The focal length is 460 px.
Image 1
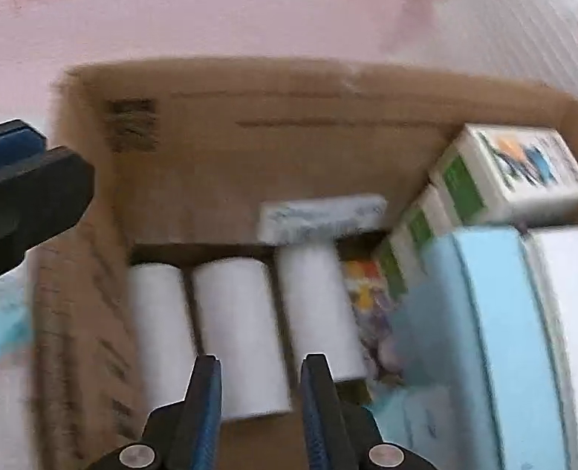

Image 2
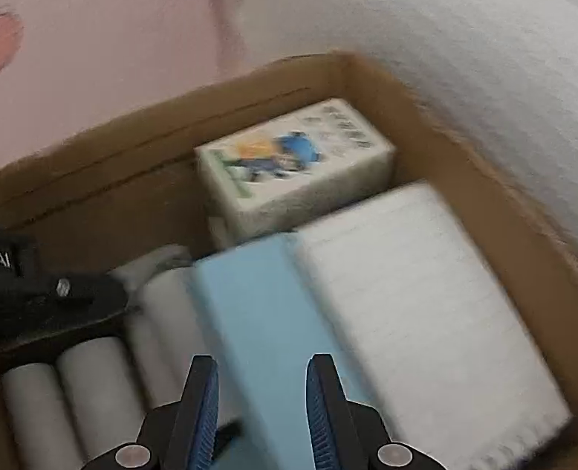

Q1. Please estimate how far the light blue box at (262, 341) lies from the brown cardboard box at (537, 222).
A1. 0.13 metres

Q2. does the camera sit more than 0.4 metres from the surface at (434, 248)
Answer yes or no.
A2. No

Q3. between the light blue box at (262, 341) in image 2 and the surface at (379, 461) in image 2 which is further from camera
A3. The light blue box at (262, 341) in image 2

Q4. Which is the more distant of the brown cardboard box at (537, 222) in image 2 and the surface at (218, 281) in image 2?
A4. The surface at (218, 281) in image 2

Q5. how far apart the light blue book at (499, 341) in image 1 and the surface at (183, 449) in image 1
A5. 0.17 metres

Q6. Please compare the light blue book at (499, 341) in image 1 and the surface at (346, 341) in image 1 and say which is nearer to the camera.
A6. The light blue book at (499, 341) in image 1

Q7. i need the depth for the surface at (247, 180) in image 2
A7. 0.22 metres

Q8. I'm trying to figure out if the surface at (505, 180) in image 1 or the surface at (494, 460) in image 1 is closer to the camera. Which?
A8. The surface at (494, 460) in image 1

